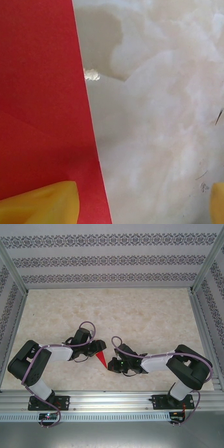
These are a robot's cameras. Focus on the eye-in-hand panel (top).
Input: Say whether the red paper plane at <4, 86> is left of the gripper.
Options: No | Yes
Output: Yes
